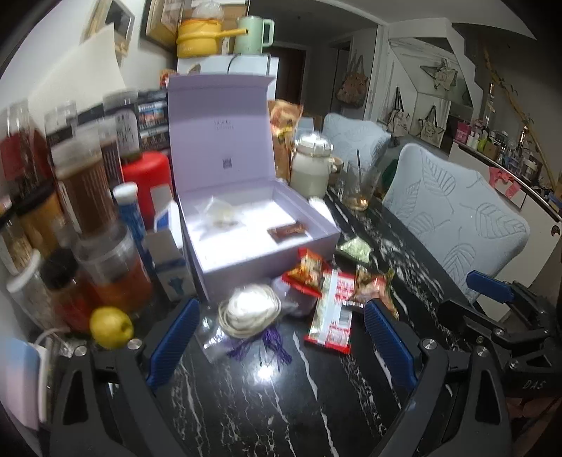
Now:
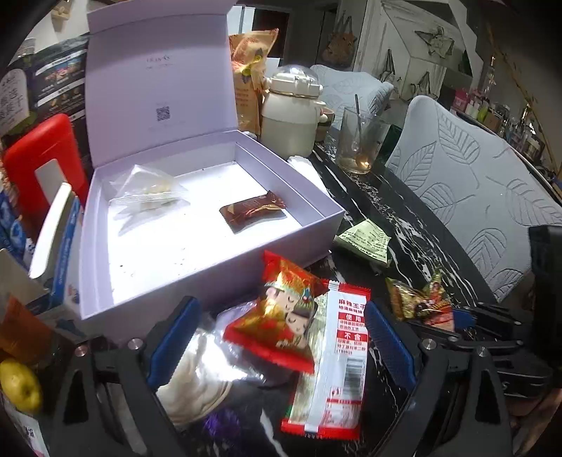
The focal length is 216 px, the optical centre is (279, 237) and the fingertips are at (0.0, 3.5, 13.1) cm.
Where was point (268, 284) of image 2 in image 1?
[301, 257]
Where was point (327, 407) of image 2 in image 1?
[329, 330]
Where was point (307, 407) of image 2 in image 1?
[319, 329]
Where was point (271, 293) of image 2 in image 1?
[303, 260]
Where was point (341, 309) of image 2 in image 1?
[338, 284]
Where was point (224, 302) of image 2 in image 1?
[274, 274]
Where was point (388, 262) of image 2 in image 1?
[369, 263]
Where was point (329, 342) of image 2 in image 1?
[331, 298]
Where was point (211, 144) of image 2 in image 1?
[258, 187]
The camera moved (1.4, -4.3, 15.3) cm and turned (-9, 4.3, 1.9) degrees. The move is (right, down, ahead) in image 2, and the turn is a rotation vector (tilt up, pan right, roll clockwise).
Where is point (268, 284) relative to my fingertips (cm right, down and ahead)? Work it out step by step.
Match in image 1: (301, 257)
Lens distortion: small
With the camera's turn undone = (301, 257) rotated by (9, -4.3, -1.9) degrees = (285, 223)
Parallax in y = 223 − 284 = -61 px
Pixels from centre = 223 − 237 = -14 px
Depth = (focal length × move down − pixels from centre × move ahead) ÷ parallax = (216 × (-4.3) − (-14) × 15.3) ÷ (-61) = (-928.8 − (-214.2)) ÷ (-61) = -714.6 ÷ (-61) = 11.7 cm
Right of the camera = (x − centre x) × depth ÷ focal length = (268 − 279) × 11.7 ÷ 216 = -0.6 cm
Down from the camera = (y − centre y) × depth ÷ focal length = (284 − 237) × 11.7 ÷ 216 = 2.5 cm
From the fingertips = (right, down, depth) − fingertips = (-0.6, 2.5, 11.7) − (0.0, 3.5, 13.1) = (-0.6, -1.0, -1.4) cm
Between the fingers? maybe
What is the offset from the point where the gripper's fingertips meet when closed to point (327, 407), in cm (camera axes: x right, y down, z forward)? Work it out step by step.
Match in image 1: (329, 330)
Lens distortion: too large to triangulate
Depth by eye ≈ 11.2 cm
Right of the camera ≈ 3.3 cm
Down from the camera ≈ 11.7 cm
From the fingertips = (right, down, depth) − fingertips = (3.3, 11.7, 11.2) − (0.0, 3.5, 13.1) = (3.3, 8.2, -1.9) cm
Between the fingers? no
